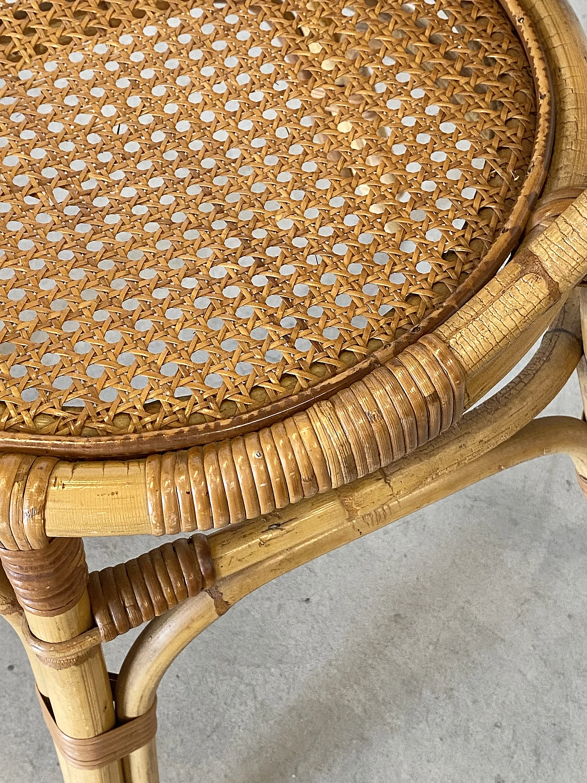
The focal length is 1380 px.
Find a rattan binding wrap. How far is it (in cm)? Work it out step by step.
Pixel: (311, 445)
Edge pixels: (151, 515), (463, 379)
Apparent size = √((463 − 151)² + (515 − 379)²) = 340 px
Physical size ≈ 13.0 cm
Depth = focal length × physical size / apparent size = 1380 × 13.0 / 340 = 52.8 cm
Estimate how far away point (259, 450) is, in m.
0.53
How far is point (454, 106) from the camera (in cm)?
63.1
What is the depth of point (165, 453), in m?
0.54
